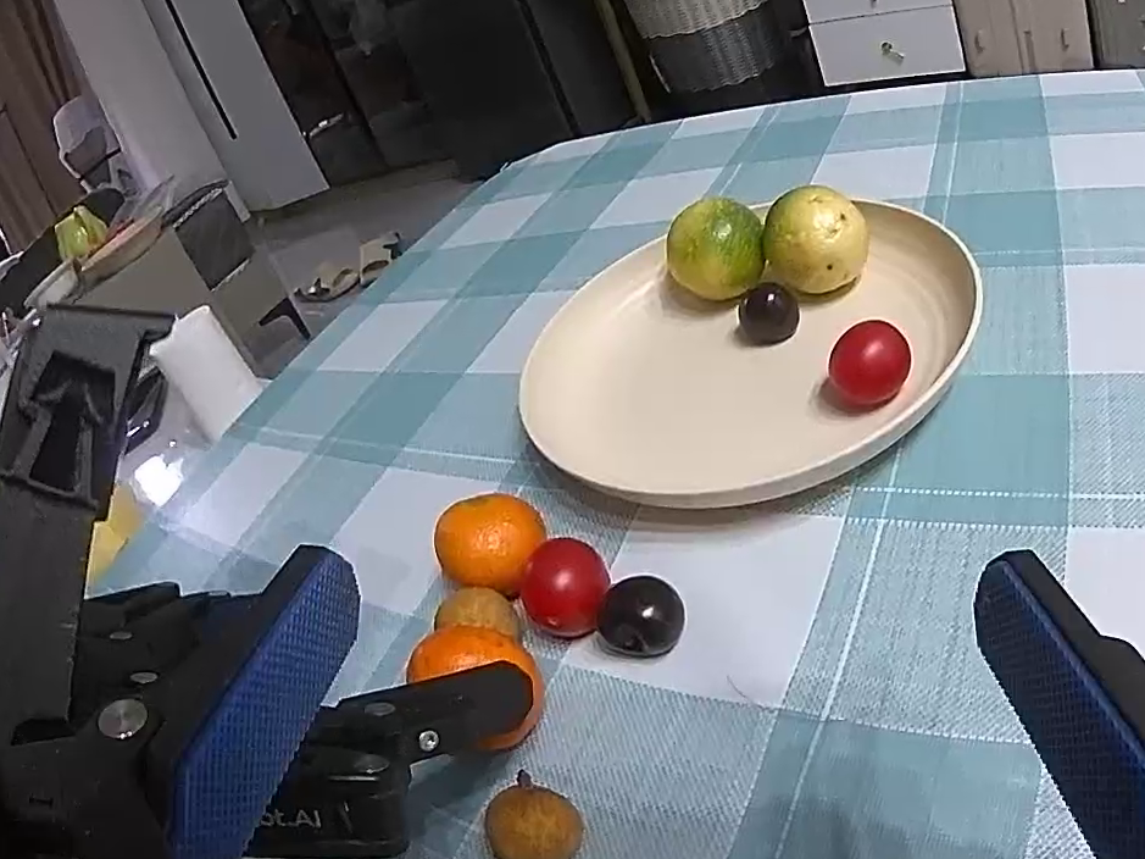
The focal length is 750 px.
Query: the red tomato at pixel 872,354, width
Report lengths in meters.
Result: Close to 0.03 m.
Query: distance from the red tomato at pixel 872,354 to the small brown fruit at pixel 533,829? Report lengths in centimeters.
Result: They're about 18 cm apart.
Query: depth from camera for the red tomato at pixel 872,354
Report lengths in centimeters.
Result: I'd say 24 cm.
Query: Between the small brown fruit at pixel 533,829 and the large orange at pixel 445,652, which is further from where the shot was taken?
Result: The large orange, by depth.
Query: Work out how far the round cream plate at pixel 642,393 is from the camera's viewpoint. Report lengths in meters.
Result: It's 0.30 m away.
